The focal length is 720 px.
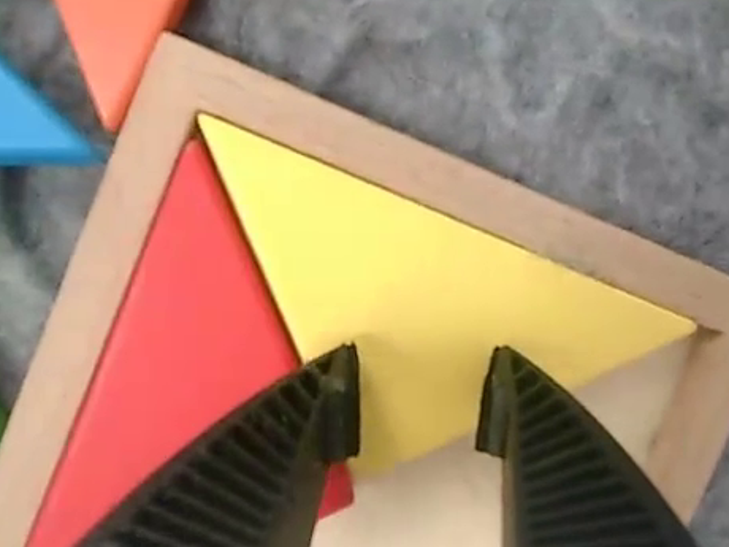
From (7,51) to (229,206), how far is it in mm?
47

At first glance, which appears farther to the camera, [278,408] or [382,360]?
[382,360]

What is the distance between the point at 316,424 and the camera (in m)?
0.11

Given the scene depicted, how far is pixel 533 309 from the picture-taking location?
0.430 feet

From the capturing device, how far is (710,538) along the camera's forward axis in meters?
0.15

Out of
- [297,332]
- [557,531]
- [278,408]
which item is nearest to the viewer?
[557,531]

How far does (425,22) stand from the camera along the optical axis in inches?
5.05

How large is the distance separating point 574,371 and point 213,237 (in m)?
0.07

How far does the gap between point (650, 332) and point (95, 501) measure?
4.09 inches

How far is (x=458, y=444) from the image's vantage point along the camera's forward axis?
13.9 cm

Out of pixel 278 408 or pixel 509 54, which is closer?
pixel 278 408

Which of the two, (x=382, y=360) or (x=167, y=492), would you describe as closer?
(x=167, y=492)

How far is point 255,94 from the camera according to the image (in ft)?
0.41

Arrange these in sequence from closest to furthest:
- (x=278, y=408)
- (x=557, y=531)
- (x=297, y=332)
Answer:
(x=557, y=531) → (x=278, y=408) → (x=297, y=332)

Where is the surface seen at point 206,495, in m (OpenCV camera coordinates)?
(-0.020, 0.027, 0.091)

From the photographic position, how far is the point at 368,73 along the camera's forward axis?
0.424 ft

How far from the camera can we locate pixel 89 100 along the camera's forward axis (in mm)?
128

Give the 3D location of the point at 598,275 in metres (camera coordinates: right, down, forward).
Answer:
(0.043, 0.000, 0.132)

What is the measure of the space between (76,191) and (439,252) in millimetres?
65

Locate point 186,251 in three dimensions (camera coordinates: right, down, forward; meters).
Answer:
(-0.030, -0.004, 0.124)

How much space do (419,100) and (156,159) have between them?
48 mm

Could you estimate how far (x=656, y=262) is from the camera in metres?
0.13

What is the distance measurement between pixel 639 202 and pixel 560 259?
0.02 m
